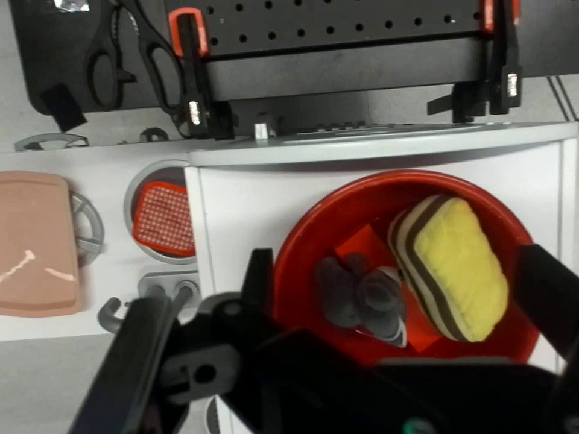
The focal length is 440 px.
Measured from the camera, the farther of the pink tray located at (x=24, y=241) and the spot at pixel (x=53, y=366) is the spot at pixel (x=53, y=366).
From the viewpoint of this photo, the grey plush located at (x=368, y=295) is ten inches away.
Along the camera's viewing axis, the white counter located at (x=231, y=211) is twelve inches out.
